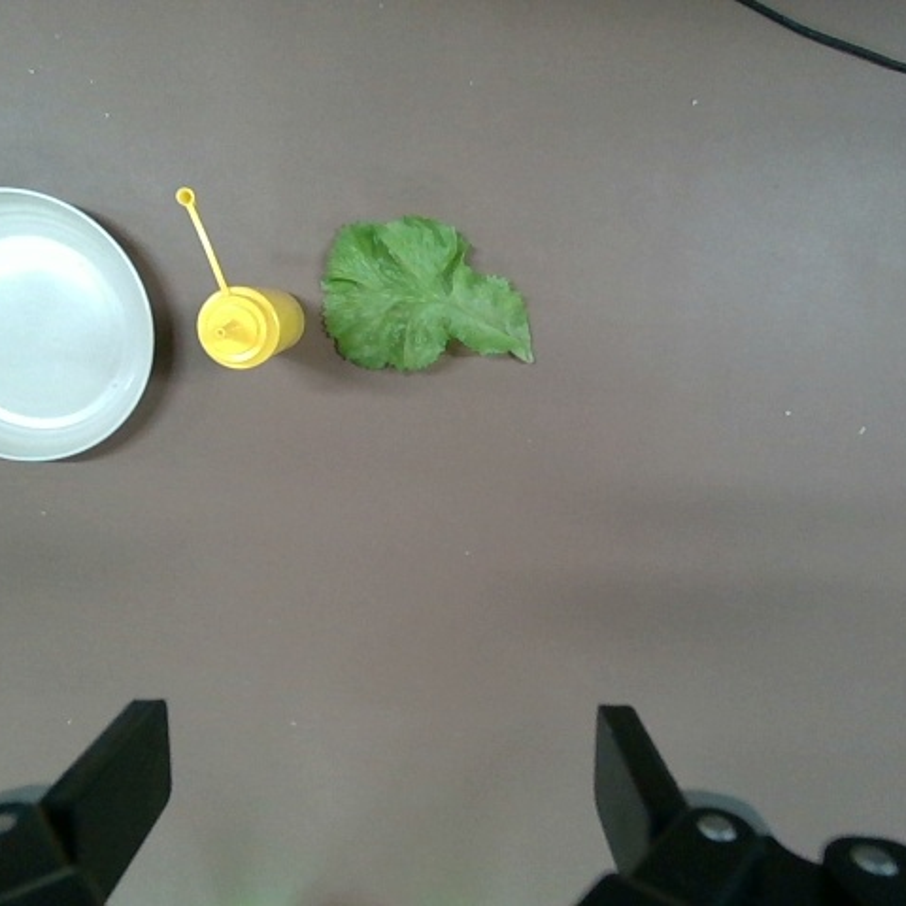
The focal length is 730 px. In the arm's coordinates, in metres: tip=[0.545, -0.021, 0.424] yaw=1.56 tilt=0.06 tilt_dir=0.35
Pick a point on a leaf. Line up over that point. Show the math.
Leaf: pixel (404, 293)
Where the gripper would land: (407, 440)
Error right in the picture: about 0.000 m
Error up in the picture: about 0.114 m
Picture right, in the arm's axes = (cos(yaw), sin(yaw)) = (cos(1.56), sin(1.56)) = (0.011, 1.000)
Picture up, in the arm's axes = (-sin(yaw), cos(yaw)) = (-1.000, 0.011)
Move = error right * picture right + error up * picture up = 0.000 * (0.011, 1.000) + 0.114 * (-1.000, 0.011) = (-0.114, 0.001) m
Goal = tip + move = (0.545, -0.021) + (-0.114, 0.001) = (0.431, -0.020) m
Length of the move = sqrt((-0.114)^2 + 0.001^2) = 0.114 m
Already lined up (within 0.02 m)? 0.114 >= 0.02, so no
